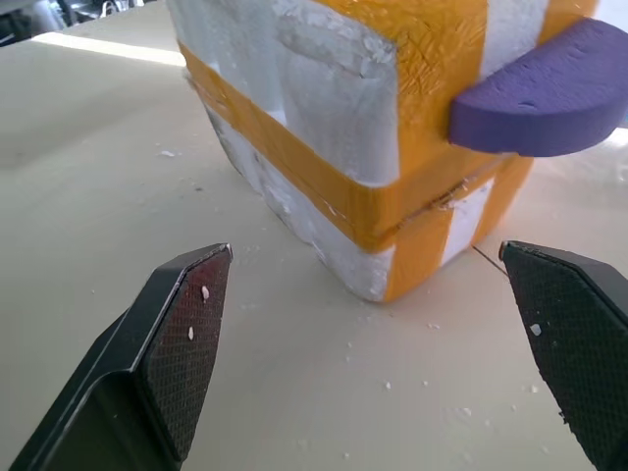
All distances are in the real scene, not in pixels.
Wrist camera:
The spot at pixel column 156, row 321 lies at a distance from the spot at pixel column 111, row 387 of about 0.5 inches.
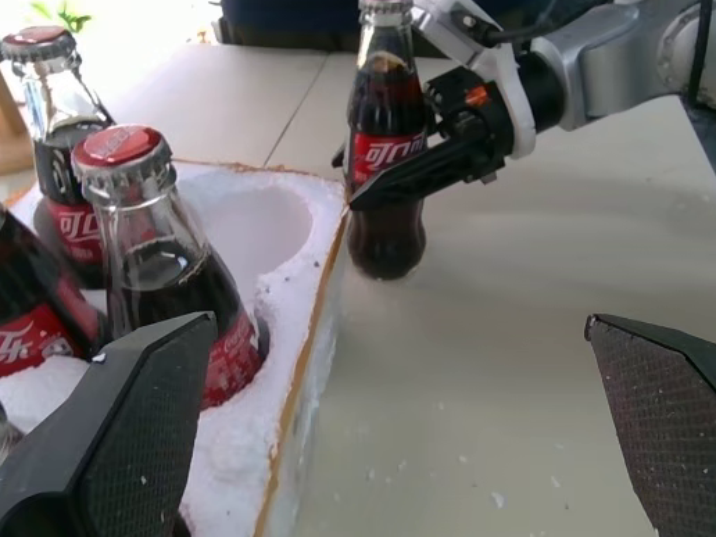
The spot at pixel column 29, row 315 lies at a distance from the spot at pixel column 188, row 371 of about 6.2 inches.
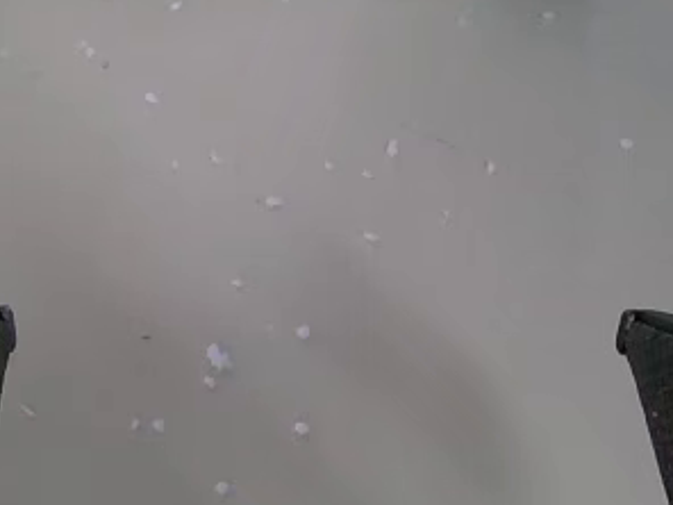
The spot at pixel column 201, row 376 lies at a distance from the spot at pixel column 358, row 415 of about 1.2 inches.
